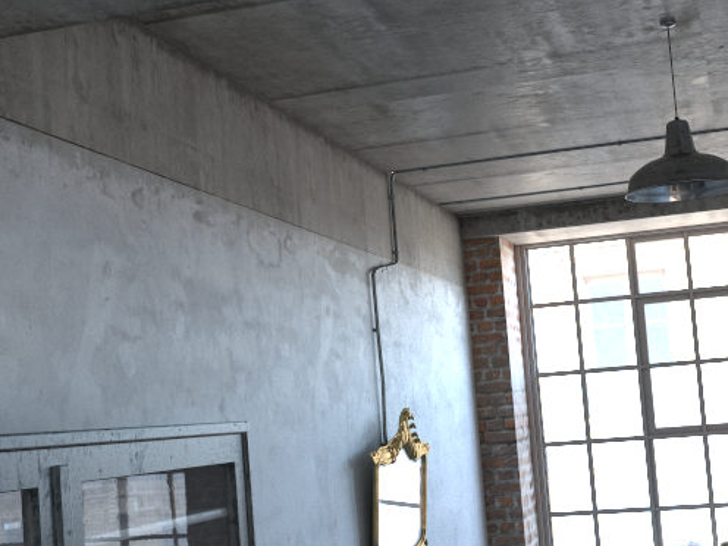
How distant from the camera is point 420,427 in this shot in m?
8.75

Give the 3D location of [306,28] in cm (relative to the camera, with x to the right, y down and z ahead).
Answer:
(-24, -101, 541)

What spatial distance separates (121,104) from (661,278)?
7.02 m

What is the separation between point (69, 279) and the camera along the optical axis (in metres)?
4.41

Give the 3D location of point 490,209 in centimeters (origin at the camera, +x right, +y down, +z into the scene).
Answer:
(102, -51, 1048)

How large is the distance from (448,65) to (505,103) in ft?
2.98

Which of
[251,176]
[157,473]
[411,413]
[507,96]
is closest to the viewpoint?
[157,473]

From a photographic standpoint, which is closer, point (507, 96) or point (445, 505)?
point (507, 96)

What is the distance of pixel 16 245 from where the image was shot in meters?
4.12

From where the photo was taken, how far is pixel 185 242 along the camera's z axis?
5.37 metres

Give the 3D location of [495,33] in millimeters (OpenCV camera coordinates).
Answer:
(570, -1038, 5666)

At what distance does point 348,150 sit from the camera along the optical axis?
7801 millimetres

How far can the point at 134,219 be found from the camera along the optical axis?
4937 mm

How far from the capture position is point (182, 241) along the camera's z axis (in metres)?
5.34

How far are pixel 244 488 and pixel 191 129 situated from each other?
6.38 ft

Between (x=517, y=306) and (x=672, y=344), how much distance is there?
4.43 ft

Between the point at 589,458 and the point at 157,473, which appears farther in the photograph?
the point at 589,458

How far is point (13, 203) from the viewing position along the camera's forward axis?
4.13 meters

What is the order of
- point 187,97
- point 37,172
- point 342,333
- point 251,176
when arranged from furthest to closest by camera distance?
point 342,333 > point 251,176 > point 187,97 > point 37,172

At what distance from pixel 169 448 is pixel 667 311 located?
797 centimetres

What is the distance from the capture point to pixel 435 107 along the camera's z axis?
6.94m

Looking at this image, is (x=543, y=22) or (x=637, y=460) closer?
(x=543, y=22)

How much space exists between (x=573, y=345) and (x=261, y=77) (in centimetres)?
579
